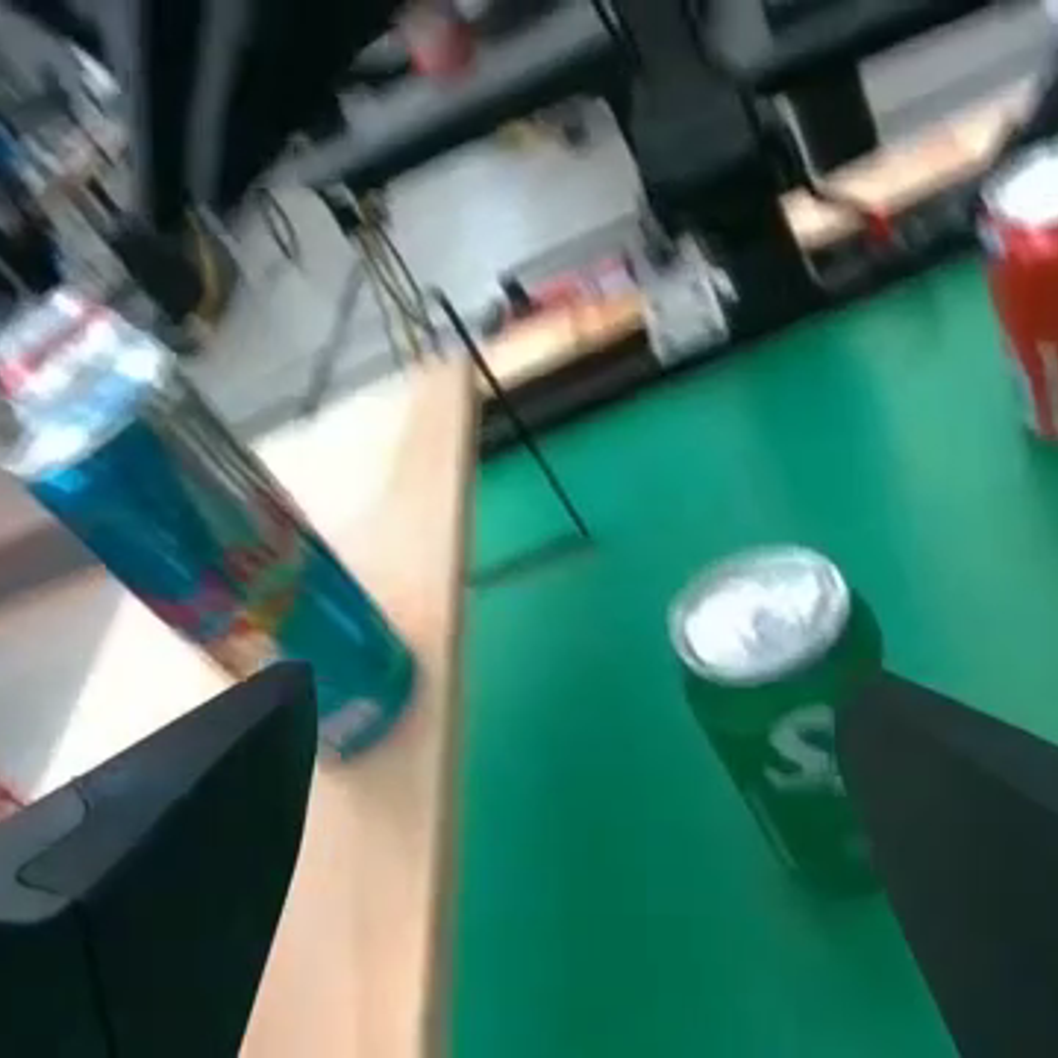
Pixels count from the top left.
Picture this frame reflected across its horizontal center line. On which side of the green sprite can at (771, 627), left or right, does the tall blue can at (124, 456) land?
left
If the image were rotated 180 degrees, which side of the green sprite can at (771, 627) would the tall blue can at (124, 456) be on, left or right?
right
